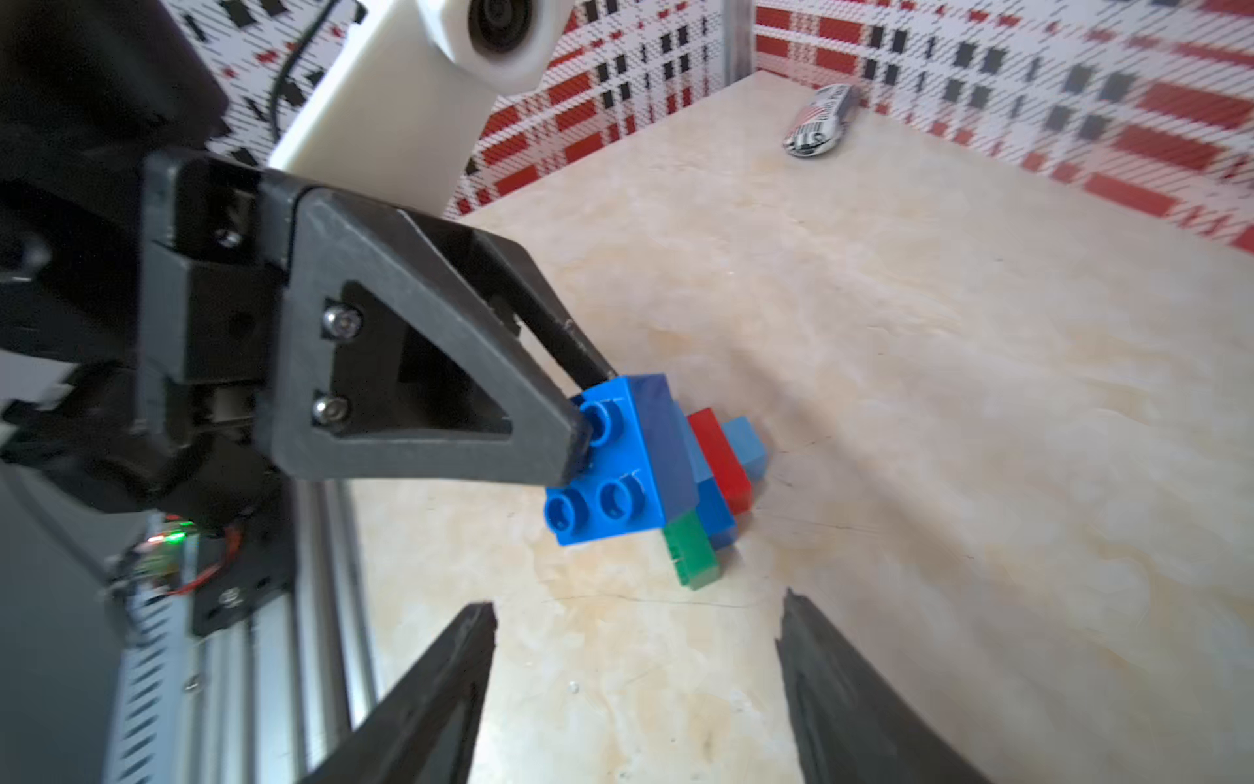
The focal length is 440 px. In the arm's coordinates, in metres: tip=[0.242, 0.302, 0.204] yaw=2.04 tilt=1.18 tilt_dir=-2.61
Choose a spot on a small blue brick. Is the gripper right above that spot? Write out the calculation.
Small blue brick: pixel (746, 445)
Going straight down, the gripper lands at: (687, 732)
Gap right in the image ~ 0.053 m
Gap up in the image ~ 0.144 m
Image right, in the arm's axes = (cos(yaw), sin(yaw)) = (cos(2.04), sin(2.04)) = (-0.452, 0.892)
Image up, in the arm's axes = (-sin(yaw), cos(yaw)) = (-0.892, -0.452)
Move = gap right * image right + gap up * image up = 0.053 * (-0.452, 0.892) + 0.144 * (-0.892, -0.452) = (-0.152, -0.018) m
Goal = tip + move = (0.242, 0.302) + (-0.152, -0.018) = (0.090, 0.284) m
Distance to move = sqrt((-0.152)**2 + (-0.018)**2) = 0.153 m
Lined up (within 0.02 m)? 0.153 >= 0.02, so no
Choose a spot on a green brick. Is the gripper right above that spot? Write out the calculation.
Green brick: pixel (690, 548)
Going straight down, the gripper lands at: (687, 732)
Gap right in the image ~ 0.010 m
Gap up in the image ~ 0.081 m
Image right, in the arm's axes = (cos(yaw), sin(yaw)) = (cos(2.04), sin(2.04)) = (-0.452, 0.892)
Image up, in the arm's axes = (-sin(yaw), cos(yaw)) = (-0.892, -0.452)
Move = gap right * image right + gap up * image up = 0.010 * (-0.452, 0.892) + 0.081 * (-0.892, -0.452) = (-0.077, -0.028) m
Goal = tip + move = (0.242, 0.302) + (-0.077, -0.028) = (0.165, 0.274) m
Distance to move = sqrt((-0.077)**2 + (-0.028)**2) = 0.082 m
Lined up (within 0.02 m)? 0.082 >= 0.02, so no
